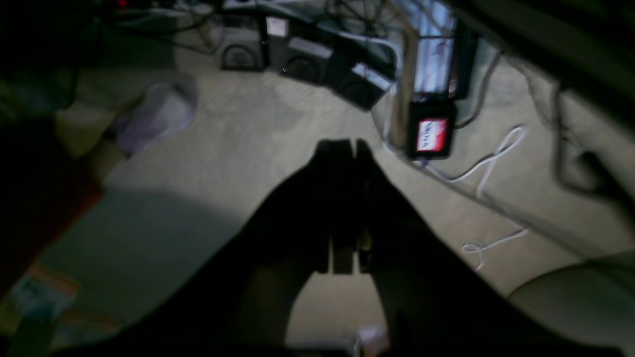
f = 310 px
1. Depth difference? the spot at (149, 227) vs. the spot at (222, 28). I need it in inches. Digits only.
15.4
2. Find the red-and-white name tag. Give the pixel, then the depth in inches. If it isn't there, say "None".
(432, 135), 26.0 in
